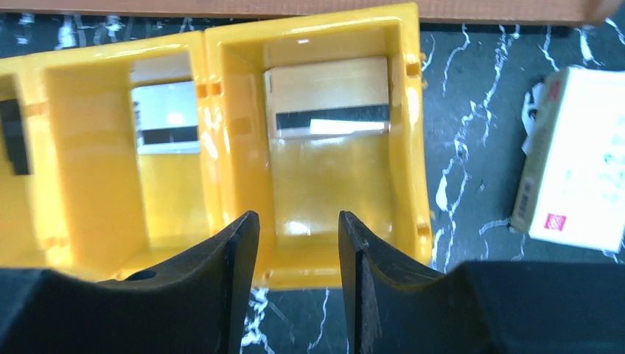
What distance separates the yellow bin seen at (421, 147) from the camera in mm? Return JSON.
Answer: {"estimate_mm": 178}
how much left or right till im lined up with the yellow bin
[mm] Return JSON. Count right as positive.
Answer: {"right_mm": 69}
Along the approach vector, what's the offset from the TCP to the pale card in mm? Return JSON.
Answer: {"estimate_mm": 129}
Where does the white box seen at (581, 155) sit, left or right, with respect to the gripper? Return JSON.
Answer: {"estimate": "right"}
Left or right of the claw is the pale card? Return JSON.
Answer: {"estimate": "left"}
